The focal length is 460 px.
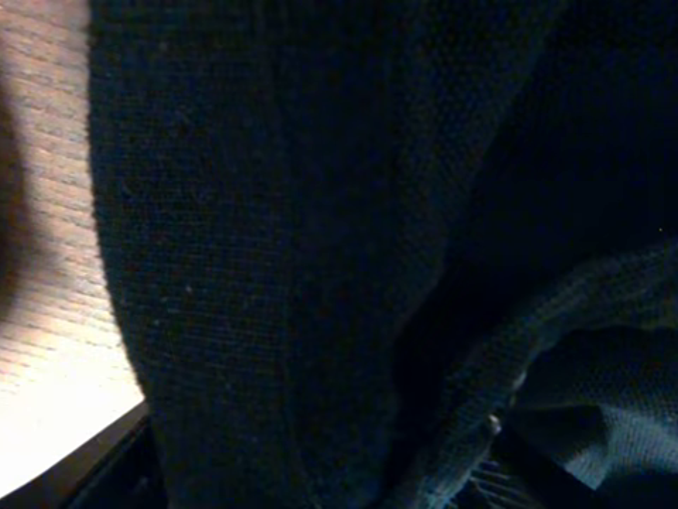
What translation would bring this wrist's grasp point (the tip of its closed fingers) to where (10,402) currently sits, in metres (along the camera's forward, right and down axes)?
(0.014, -0.075, 0.003)

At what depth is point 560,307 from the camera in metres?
0.079

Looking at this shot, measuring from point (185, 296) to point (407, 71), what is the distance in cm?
3.8

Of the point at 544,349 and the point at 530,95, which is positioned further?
the point at 544,349

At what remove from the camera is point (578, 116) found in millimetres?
66

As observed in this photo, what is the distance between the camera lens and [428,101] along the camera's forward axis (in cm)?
5.7

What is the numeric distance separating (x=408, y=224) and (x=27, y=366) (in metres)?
0.094

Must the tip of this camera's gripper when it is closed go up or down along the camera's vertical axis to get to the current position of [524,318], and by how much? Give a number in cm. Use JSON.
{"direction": "up", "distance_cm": 2.3}

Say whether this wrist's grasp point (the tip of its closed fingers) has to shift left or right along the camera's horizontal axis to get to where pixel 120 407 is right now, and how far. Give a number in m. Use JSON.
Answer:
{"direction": "left", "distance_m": 0.045}

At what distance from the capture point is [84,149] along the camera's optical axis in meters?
0.069

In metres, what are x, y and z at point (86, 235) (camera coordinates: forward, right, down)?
(0.079, -0.045, -0.003)

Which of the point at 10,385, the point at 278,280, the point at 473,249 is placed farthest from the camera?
the point at 10,385

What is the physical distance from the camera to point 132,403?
105 mm

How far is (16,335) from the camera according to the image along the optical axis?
9.5 centimetres

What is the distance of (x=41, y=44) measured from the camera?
0.199 feet

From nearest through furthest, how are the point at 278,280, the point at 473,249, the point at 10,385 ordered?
the point at 278,280 → the point at 473,249 → the point at 10,385

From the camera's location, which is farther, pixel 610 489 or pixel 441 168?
pixel 610 489

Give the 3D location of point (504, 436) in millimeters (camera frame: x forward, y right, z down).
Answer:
(76, 27, 29)

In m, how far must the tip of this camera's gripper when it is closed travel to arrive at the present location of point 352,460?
0.032

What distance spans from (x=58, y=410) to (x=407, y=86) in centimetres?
11.2

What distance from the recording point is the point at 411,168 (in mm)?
60

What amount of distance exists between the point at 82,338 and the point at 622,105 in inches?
4.13

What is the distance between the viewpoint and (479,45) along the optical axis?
5.5 centimetres

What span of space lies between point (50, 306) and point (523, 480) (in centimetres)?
9.0

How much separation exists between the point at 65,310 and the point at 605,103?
100mm

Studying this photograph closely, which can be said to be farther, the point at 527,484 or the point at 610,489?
the point at 610,489

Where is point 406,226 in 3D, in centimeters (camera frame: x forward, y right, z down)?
(6.3, 0.9, -0.4)
